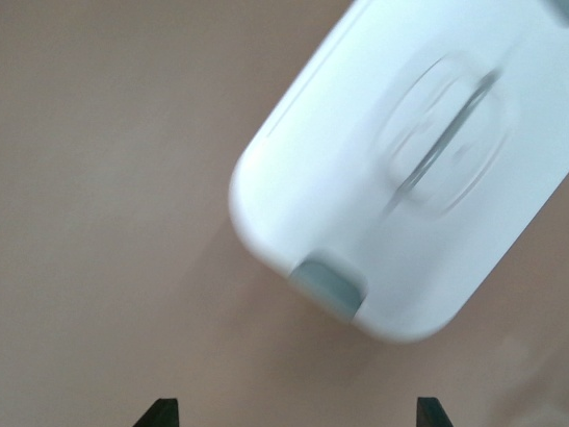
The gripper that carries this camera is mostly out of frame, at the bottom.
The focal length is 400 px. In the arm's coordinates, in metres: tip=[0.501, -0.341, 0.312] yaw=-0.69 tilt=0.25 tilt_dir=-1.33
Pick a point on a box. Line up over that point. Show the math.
Box: pixel (435, 156)
Spot straight below the gripper: (260, 246)
Error right in the picture ≈ 0.145 m
Error up in the picture ≈ 0.099 m
Picture right, in the arm's axes = (cos(yaw), sin(yaw)) = (cos(-0.69), sin(-0.69)) = (0.771, -0.637)
Picture up, in the arm's axes = (-sin(yaw), cos(yaw)) = (0.637, 0.771)
Move = error right × picture right + error up × picture up = 0.145 × (0.771, -0.637) + 0.099 × (0.637, 0.771) = (0.175, -0.016) m
New position = tip + move = (0.501, -0.341) + (0.175, -0.016) = (0.676, -0.357) m
Distance to move = √(0.175² + (-0.016)²) = 0.176 m
Lined up to begin with (within 0.02 m)? 0.176 ≥ 0.02, so no
